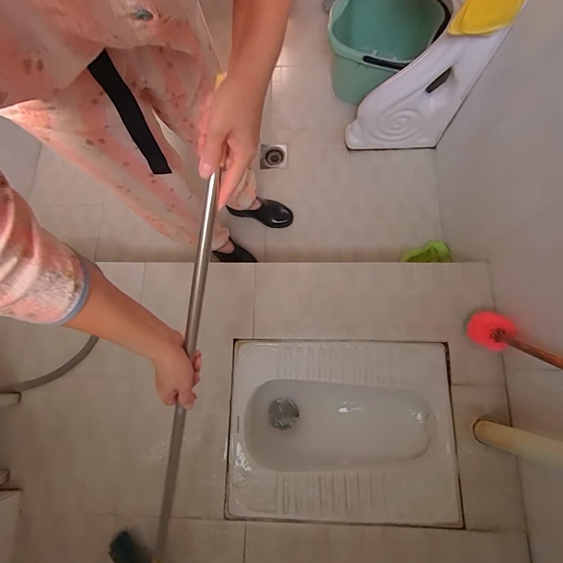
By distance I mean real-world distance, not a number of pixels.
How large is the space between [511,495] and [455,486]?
4.37 inches

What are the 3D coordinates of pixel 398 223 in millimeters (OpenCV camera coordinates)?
(405, -200, 1135)

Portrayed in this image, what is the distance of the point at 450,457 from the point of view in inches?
29.56

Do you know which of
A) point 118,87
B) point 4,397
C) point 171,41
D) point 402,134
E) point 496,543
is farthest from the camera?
point 402,134

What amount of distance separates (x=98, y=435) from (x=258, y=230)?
741mm

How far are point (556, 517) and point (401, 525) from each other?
0.954ft

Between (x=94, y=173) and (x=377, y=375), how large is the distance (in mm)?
737

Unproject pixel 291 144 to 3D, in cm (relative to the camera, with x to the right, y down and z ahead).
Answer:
(3.8, -51.5, 122.8)

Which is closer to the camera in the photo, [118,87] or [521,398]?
[118,87]

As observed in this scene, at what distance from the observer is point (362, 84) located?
110.7 cm

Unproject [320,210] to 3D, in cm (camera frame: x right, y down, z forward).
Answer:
(14.1, -25.6, 117.6)

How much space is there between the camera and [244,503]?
0.745 meters

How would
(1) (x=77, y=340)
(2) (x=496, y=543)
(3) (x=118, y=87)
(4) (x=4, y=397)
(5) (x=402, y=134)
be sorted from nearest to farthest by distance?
1. (3) (x=118, y=87)
2. (2) (x=496, y=543)
3. (4) (x=4, y=397)
4. (1) (x=77, y=340)
5. (5) (x=402, y=134)

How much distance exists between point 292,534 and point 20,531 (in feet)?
2.110

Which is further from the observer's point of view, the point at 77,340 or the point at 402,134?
the point at 402,134

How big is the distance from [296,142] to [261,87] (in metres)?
0.972

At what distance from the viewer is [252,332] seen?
83.3cm

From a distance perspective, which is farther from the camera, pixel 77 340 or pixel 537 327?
pixel 77 340

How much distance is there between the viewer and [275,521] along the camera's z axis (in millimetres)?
735

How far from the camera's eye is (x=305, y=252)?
1.116 meters

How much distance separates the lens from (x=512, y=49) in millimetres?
803

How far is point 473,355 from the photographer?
30.86 inches

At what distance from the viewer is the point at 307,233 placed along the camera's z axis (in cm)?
114.6
